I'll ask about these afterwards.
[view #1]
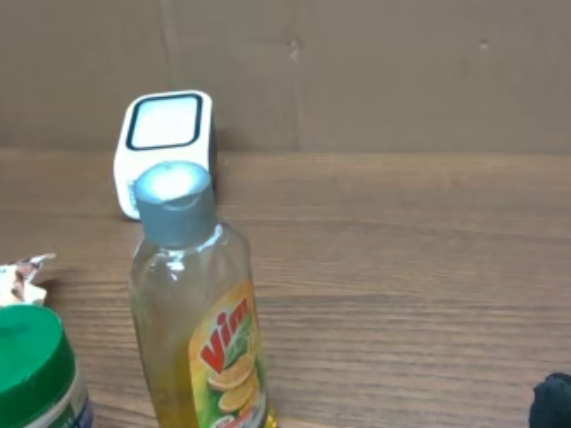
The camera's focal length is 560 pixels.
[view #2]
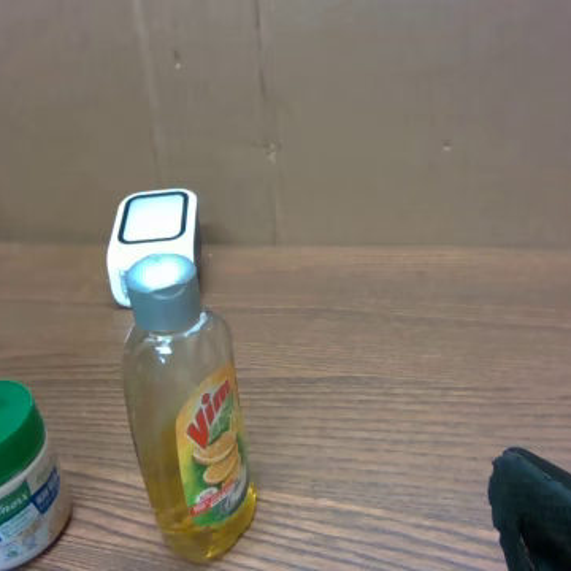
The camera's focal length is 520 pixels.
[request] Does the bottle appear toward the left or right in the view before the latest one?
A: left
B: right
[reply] A
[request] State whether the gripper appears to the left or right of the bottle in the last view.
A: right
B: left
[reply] A
